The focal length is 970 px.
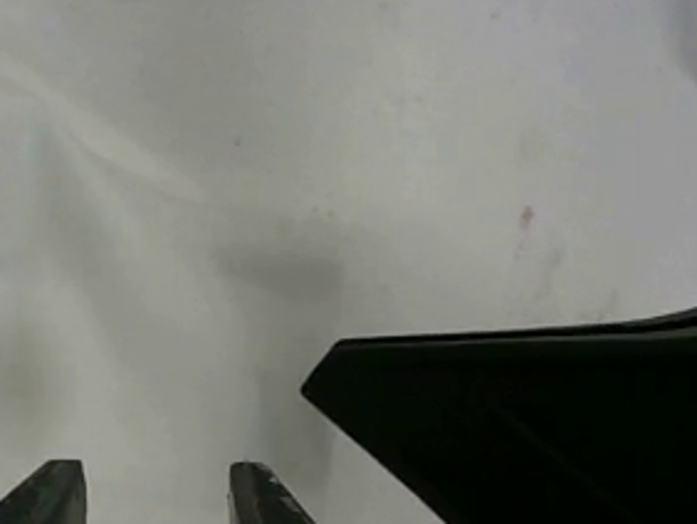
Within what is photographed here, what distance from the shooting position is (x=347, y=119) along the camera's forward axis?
0.957 ft

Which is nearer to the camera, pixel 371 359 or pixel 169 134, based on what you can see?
pixel 371 359

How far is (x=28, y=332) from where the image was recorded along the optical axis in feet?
0.629

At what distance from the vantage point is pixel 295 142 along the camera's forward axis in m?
0.270

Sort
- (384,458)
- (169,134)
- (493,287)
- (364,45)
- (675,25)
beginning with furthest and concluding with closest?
(675,25)
(493,287)
(364,45)
(169,134)
(384,458)

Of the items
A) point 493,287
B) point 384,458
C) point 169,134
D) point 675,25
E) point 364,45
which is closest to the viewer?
point 384,458

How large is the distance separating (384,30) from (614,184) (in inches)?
7.77

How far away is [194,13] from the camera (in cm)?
23.9

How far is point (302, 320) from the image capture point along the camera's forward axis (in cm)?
27.1

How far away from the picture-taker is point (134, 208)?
21.9 cm

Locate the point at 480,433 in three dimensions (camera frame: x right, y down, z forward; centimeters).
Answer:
(2.5, 3.4, 19.2)

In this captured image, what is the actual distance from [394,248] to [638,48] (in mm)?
240

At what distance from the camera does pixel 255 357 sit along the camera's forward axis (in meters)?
0.253

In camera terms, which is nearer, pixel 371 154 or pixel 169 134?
pixel 169 134

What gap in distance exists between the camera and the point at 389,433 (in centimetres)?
19.6

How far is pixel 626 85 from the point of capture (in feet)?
1.585

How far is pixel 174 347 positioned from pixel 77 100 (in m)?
0.062

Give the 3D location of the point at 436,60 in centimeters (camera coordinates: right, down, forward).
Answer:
(2.7, -6.5, 33.6)

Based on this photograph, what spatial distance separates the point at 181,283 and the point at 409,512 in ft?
0.425

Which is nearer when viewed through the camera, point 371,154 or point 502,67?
point 371,154

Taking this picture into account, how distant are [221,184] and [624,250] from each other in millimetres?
284

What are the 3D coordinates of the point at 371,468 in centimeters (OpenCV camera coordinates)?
(0.7, 6.4, 29.9)

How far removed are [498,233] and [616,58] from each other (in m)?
0.145
